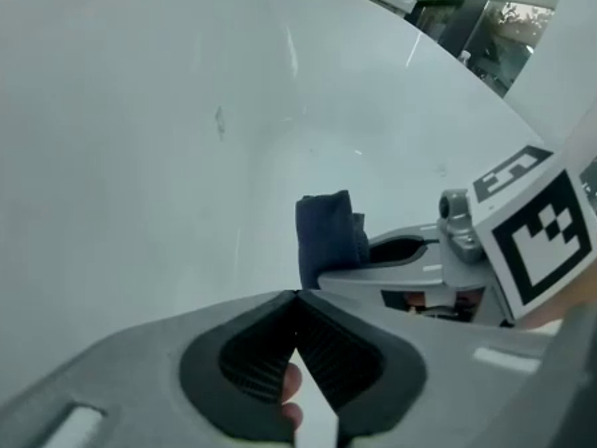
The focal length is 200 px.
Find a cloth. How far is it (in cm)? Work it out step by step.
Location: (330, 237)
Edge pixels: (297, 244), (364, 234)
Size in the image = sqrt((364 - 297)^2 + (244 - 234)^2) = 68 px
Physical size ≈ 5.9 cm
Distance from the camera = focal length * physical size / size in the image = 200 * 5.9 / 68 = 17.4 cm
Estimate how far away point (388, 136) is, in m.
0.60
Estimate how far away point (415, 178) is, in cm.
49.3
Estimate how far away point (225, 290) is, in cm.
39.3
